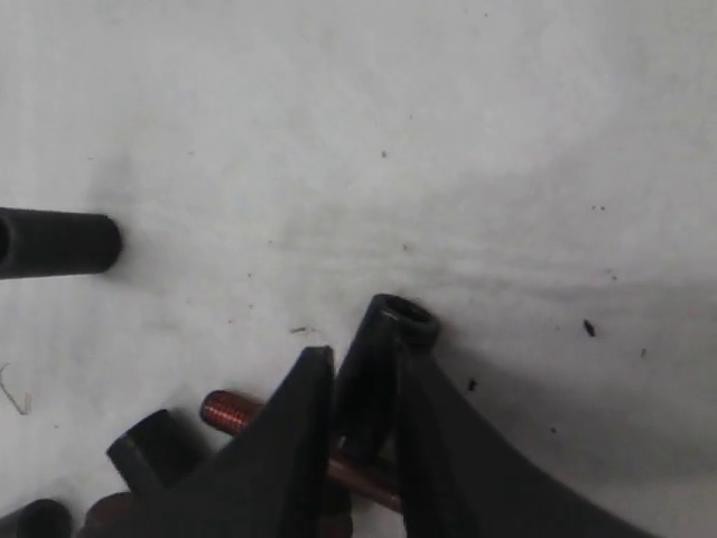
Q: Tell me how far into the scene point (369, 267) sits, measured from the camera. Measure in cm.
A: 14.0 cm, roughly.
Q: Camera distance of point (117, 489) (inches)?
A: I'd estimate 6.5 in.
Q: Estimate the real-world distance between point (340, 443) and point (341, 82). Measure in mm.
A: Estimated: 89 mm.
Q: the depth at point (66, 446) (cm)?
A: Its depth is about 17.0 cm.
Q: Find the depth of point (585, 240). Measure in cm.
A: 12.4 cm or so.
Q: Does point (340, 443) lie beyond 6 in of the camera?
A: no
